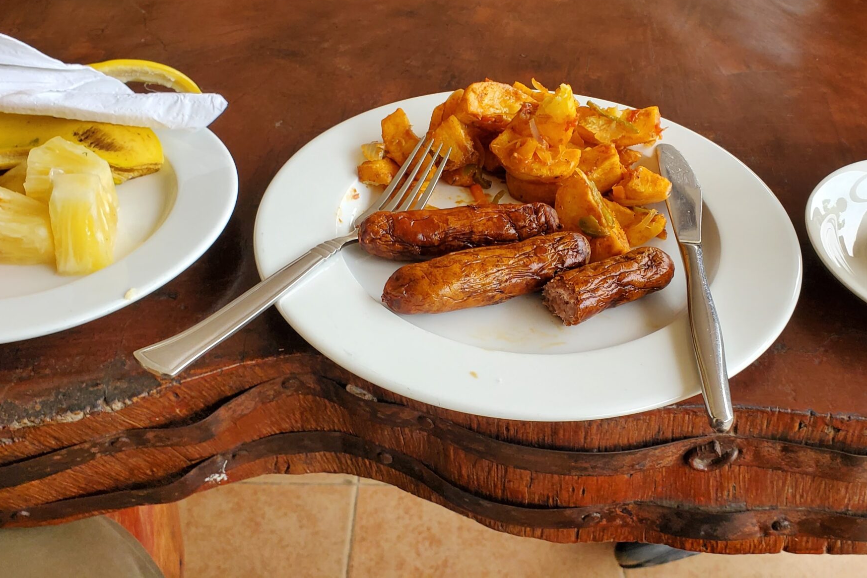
**Please tell me the depth of the white dinner plate at column 525, row 329 as seen from the camera. I need it in mm. Use a full sentence.**
The white dinner plate at column 525, row 329 sits 466 millimetres from the camera.

**How far are the silver butter knife at column 698, row 286 and the silver fork at column 294, row 272 from each other? I need it in mm. Use a full sentence.**
A straight line from the silver butter knife at column 698, row 286 to the silver fork at column 294, row 272 would be 194 millimetres long.

**how long the white dinner plate at column 525, row 329 is? I need it in mm. Use a full sentence.**
Judging from the image, the white dinner plate at column 525, row 329 is about 255 millimetres long.

